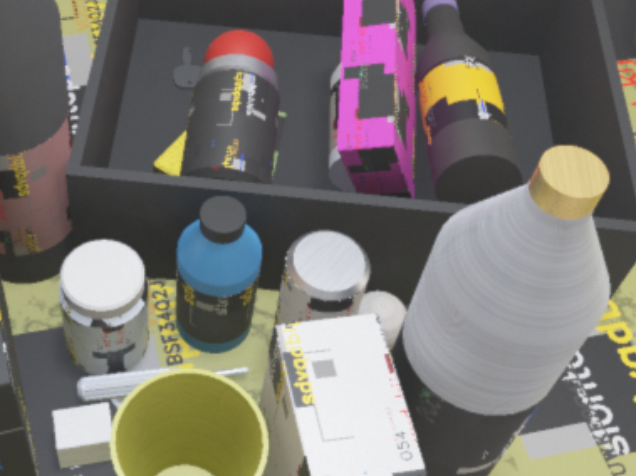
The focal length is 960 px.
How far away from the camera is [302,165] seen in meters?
0.83

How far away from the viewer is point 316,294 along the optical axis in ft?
1.97

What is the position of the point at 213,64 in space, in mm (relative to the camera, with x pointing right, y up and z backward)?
(-81, 135, -742)

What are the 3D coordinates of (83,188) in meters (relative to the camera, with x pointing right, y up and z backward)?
(-0.163, 0.034, -0.656)

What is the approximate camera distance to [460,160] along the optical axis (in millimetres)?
683

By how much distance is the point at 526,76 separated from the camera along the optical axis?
0.93 meters

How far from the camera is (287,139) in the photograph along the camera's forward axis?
84.3cm

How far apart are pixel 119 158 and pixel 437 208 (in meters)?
0.29

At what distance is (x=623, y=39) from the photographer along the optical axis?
38.44 inches

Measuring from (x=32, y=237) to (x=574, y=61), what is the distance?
47.5 cm

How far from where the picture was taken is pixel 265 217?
0.68m

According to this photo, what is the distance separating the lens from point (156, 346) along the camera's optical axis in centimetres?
71.2
